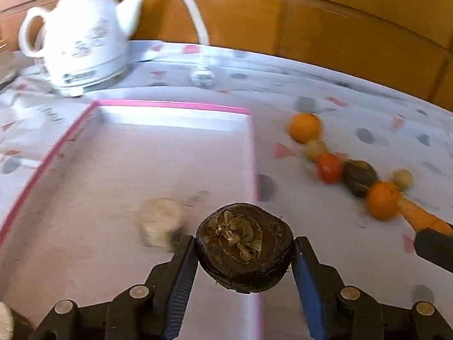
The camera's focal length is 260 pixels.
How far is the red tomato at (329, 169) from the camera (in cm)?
26.0
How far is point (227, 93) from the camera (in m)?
0.34
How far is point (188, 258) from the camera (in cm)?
9.9
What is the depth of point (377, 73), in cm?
46.8
